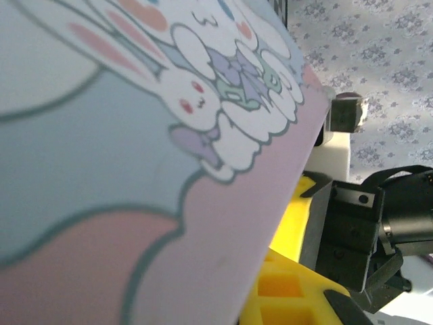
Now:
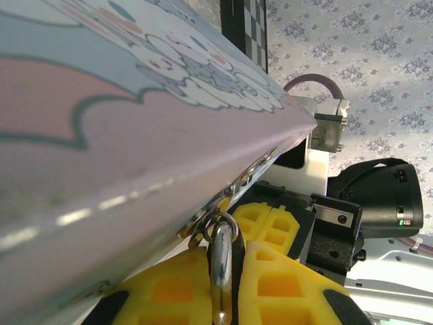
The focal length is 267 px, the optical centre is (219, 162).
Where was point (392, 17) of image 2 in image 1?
[413, 51]
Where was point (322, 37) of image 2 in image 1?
[341, 68]
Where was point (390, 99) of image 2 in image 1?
[410, 133]
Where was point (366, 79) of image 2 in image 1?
[385, 111]
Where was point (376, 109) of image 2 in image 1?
[395, 141]
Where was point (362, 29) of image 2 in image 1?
[382, 62]
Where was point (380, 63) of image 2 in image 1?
[400, 96]
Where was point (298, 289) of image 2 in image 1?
on the gripper
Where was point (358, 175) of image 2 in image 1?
moved
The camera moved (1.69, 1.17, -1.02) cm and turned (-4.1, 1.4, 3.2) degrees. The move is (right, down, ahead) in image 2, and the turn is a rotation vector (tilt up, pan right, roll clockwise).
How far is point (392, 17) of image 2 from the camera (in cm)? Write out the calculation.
Same point in image 1: (413, 51)
Lens distortion: small
Without the rotation = (413, 51) rotated by (4.1, -1.4, -3.2) degrees = (403, 19)
Disparity in x = 403 - 392 = 11 px
Pixels from centre = 403 - 219 = 184 px
Depth = (focal length * move right - pixels from centre * move ahead) / disparity = (267 * 1.69 - 184 * (-1.02)) / 11 = (451.23 - (-187.68)) / 11 = 638.91 / 11 = 58.1 cm
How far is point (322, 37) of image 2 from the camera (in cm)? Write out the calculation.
Same point in image 1: (341, 68)
Lens distortion: small
Without the rotation = (341, 68) rotated by (4.1, -1.4, -3.2) degrees = (331, 40)
Disparity in x = 331 - 322 = 9 px, too small to triangulate
Estimated depth: about 62.7 cm
